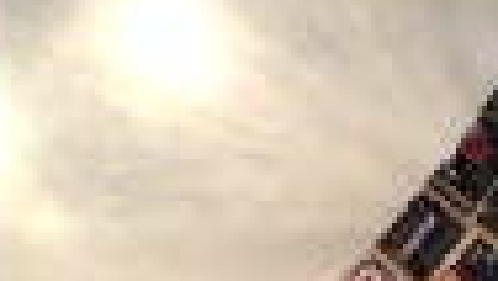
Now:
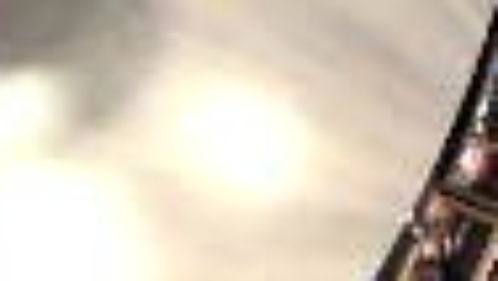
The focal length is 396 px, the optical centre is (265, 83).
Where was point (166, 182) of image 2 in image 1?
[162, 257]
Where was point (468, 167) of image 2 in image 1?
hidden
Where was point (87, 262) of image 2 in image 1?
out of view
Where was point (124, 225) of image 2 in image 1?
out of view
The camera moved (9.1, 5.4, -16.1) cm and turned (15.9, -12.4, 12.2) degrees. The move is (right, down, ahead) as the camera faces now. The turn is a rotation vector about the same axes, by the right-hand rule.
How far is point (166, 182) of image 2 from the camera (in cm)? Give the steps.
In image 1: (162, 257)
Lens distortion: too large to triangulate
Depth by eye ≈ 31.5 cm
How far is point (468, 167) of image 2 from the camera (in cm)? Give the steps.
In image 1: hidden, so can't triangulate
Depth by eye ≈ 181.4 cm
